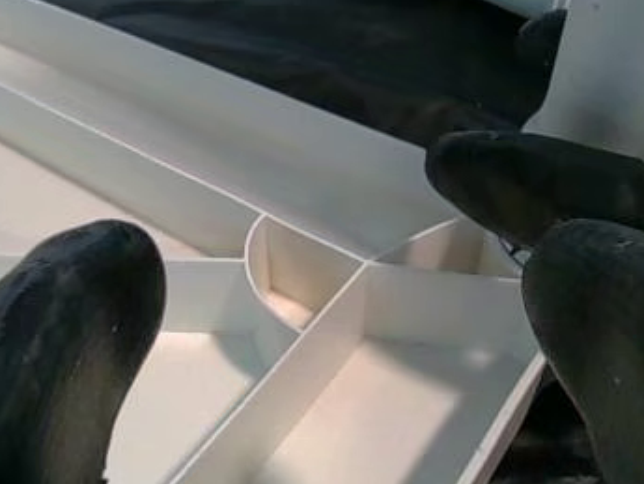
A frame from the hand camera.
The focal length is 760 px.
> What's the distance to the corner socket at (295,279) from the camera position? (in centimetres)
Looks like 23.2cm.
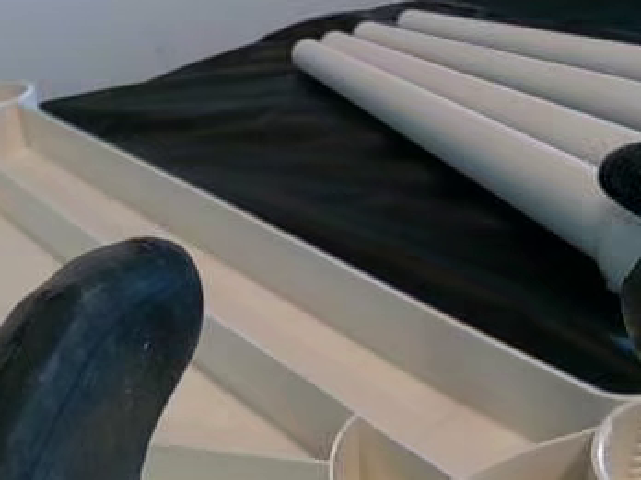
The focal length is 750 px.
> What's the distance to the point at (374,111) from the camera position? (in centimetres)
Looks like 49.3cm.
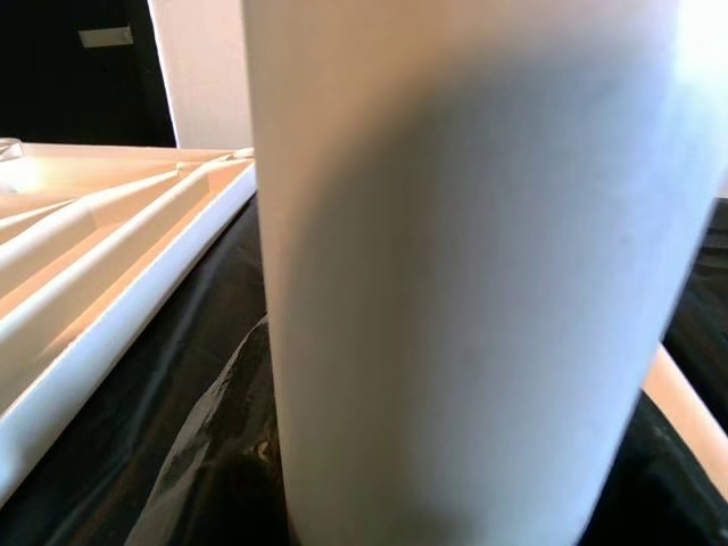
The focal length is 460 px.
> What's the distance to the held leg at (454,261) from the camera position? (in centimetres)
Looks like 4.8cm.
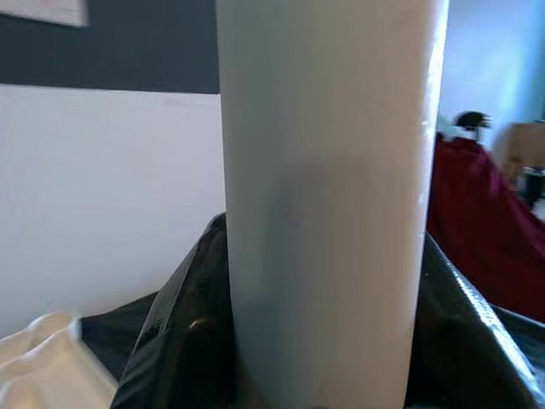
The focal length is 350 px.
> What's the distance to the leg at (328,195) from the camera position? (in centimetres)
Looks like 5.4cm.
